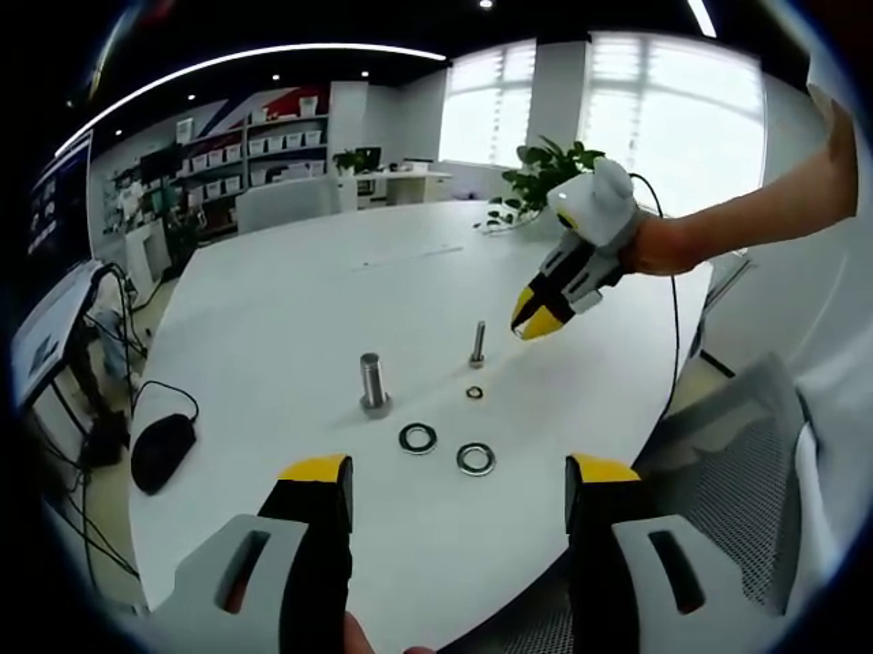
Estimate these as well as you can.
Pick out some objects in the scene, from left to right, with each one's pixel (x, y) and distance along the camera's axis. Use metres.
- white storage bin: [255, 146], 2.914 m
- grey office chair: [272, 205], 0.870 m
- white storage bin: [308, 105], 3.068 m
- white storage bin: [317, 168], 3.656 m
- green potted plant: [348, 162], 2.613 m
- large metal bolt: [375, 402], 0.273 m
- small metal bolt: [476, 359], 0.356 m
- green potted plant: [544, 168], 0.812 m

